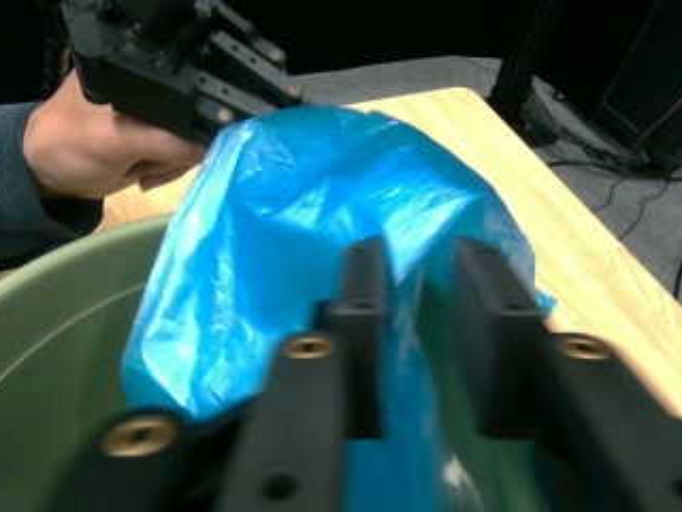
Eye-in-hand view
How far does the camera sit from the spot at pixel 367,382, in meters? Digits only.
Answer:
0.076
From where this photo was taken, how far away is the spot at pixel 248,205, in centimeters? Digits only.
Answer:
13.1
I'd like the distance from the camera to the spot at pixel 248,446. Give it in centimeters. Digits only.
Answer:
5.3
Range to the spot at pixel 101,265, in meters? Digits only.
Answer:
0.196
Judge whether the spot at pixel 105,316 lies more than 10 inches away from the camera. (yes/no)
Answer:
no
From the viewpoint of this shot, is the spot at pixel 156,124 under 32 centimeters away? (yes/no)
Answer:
yes
